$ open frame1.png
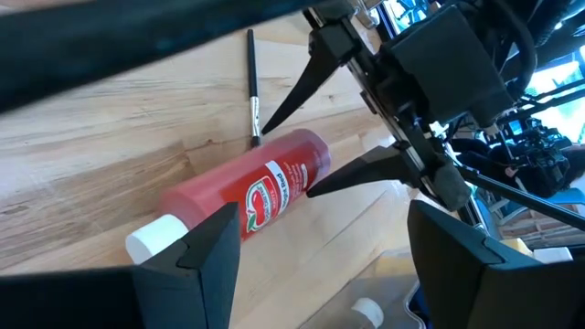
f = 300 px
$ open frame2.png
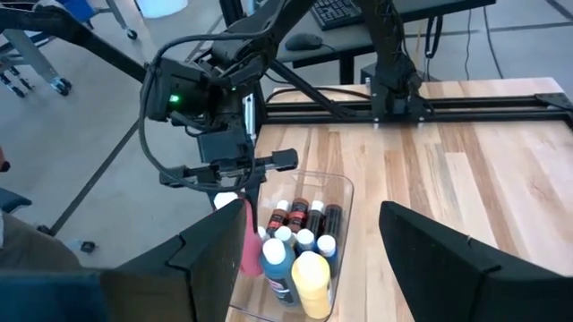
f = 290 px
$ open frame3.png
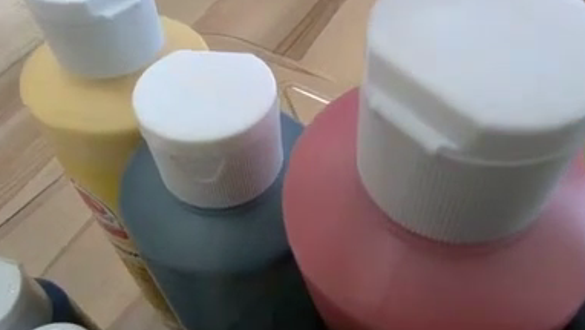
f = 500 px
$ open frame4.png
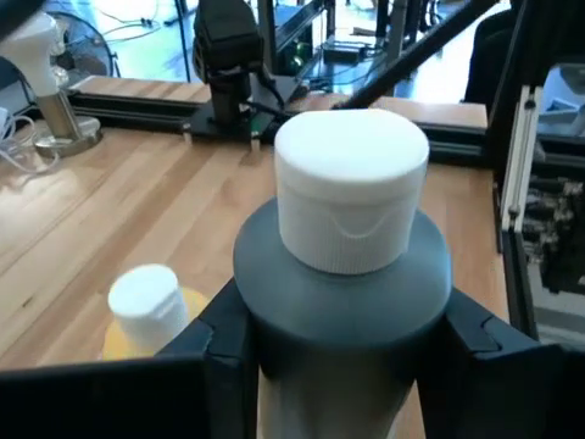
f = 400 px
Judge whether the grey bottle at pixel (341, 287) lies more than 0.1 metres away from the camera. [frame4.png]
No
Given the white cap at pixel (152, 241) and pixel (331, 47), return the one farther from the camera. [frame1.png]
Pixel (331, 47)
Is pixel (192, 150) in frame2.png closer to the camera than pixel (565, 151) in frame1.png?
No
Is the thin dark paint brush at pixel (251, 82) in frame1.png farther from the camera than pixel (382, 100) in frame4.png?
No
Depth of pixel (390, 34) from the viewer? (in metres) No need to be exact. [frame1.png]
0.65 metres
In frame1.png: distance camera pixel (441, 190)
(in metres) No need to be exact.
0.20 metres
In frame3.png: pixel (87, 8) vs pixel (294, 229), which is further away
Pixel (87, 8)
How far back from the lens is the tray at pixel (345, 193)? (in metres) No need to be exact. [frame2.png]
0.62 metres
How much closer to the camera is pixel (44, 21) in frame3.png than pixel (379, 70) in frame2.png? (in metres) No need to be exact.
0.56 metres
